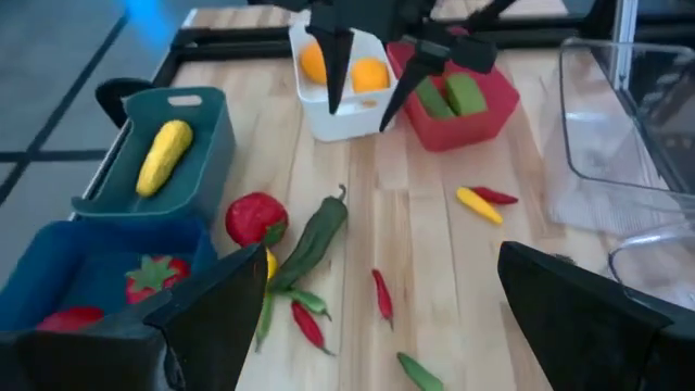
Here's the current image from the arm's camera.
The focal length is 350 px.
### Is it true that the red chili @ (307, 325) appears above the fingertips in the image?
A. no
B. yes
A

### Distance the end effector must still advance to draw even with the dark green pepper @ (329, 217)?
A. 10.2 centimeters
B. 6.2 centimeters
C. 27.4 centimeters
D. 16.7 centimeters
C

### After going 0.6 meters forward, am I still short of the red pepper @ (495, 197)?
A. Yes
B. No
B

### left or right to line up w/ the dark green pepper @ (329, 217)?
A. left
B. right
A

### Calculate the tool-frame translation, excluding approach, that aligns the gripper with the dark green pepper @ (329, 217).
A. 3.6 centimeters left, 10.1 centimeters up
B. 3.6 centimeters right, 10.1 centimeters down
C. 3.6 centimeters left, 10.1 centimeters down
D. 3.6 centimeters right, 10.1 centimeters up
C

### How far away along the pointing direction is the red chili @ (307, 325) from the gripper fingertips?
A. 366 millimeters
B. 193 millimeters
B

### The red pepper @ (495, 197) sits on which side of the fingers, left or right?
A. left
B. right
B

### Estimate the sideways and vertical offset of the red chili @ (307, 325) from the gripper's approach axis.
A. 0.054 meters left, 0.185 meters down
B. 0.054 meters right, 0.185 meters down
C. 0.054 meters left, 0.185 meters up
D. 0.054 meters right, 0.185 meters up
A

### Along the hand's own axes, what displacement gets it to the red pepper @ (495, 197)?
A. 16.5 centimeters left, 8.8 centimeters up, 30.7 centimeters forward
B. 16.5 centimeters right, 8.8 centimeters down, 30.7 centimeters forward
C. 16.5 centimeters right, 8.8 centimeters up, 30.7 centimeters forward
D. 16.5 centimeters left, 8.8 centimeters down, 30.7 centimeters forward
B

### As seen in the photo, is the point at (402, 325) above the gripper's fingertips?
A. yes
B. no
B

